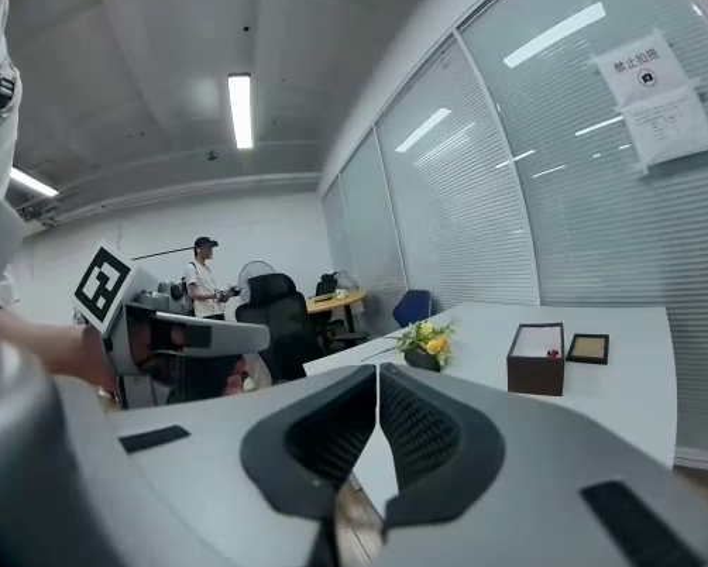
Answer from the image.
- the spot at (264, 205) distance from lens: 3.544 m.
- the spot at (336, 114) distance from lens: 2.353 m.
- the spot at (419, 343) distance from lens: 0.682 m.
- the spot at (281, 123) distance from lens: 2.603 m.
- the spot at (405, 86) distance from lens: 1.186 m.
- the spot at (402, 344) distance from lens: 0.753 m.
